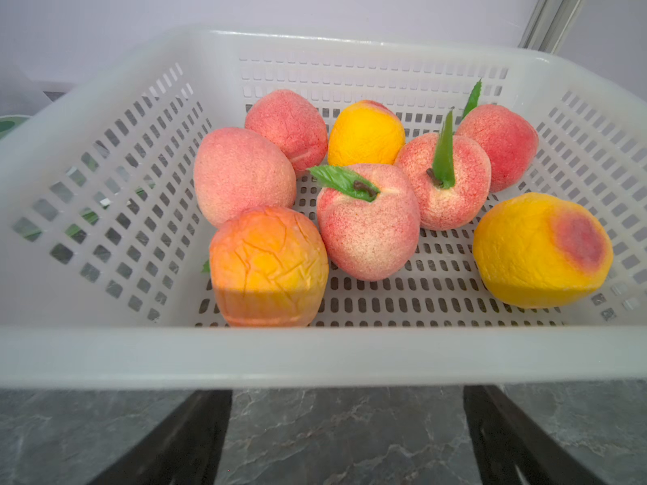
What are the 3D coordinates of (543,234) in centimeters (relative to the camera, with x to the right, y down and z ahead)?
(12.5, -0.4, 14.5)

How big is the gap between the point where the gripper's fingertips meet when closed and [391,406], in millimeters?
76

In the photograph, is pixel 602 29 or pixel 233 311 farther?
pixel 602 29

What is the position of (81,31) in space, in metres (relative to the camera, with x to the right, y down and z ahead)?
(-0.300, -0.246, 0.360)

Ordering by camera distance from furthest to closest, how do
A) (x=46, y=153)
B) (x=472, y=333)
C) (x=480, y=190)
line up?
(x=480, y=190), (x=46, y=153), (x=472, y=333)

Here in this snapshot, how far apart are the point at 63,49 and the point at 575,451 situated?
627mm

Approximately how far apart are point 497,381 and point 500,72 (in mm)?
273

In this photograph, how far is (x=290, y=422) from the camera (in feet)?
0.49

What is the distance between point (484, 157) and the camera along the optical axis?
0.18 metres

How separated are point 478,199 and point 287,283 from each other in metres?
0.14

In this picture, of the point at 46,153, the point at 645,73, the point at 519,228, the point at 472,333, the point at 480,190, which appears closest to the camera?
the point at 472,333

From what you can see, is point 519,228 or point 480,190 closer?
point 519,228

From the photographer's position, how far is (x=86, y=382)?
0.07m

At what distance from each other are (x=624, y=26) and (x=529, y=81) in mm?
166

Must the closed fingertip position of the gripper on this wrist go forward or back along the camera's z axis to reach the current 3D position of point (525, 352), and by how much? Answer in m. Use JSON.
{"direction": "back", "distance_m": 0.027}

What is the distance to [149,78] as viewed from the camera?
0.18 m

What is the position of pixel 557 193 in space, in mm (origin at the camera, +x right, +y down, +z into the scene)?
(197, -38, 212)

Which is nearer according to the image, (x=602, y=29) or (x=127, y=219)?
(x=127, y=219)

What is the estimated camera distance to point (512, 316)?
0.589 feet

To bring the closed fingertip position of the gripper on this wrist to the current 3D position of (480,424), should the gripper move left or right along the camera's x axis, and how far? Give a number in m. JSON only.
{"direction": "right", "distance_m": 0.041}

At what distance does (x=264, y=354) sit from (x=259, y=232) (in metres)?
0.07

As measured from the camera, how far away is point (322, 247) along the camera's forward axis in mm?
156

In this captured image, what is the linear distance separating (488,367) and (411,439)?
4.02 inches

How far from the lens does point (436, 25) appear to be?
327 mm

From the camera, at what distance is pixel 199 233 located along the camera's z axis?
8.34 inches

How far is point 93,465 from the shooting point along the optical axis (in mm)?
143

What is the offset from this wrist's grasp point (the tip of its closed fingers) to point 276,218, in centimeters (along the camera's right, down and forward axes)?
(-3.2, -6.0, 4.6)
